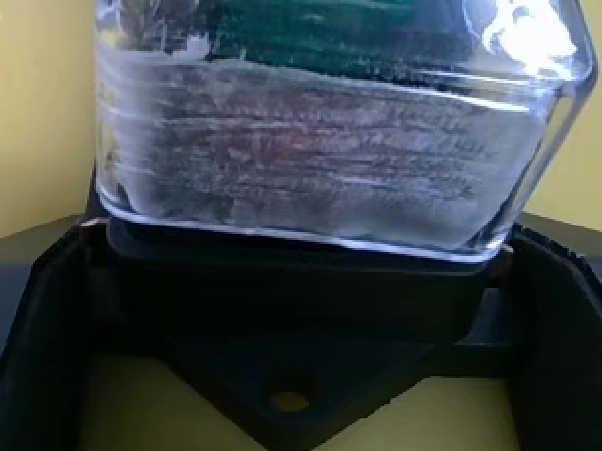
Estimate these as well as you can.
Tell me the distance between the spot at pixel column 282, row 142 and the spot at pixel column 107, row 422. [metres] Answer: About 0.04 meters
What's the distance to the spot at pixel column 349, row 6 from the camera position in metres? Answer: About 0.07 meters
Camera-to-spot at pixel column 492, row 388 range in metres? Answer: About 0.10 meters
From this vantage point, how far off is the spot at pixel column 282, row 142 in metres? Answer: About 0.07 meters
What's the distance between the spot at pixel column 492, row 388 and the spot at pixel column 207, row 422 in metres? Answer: About 0.03 meters
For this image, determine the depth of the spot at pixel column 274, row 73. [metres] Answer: About 0.06 meters
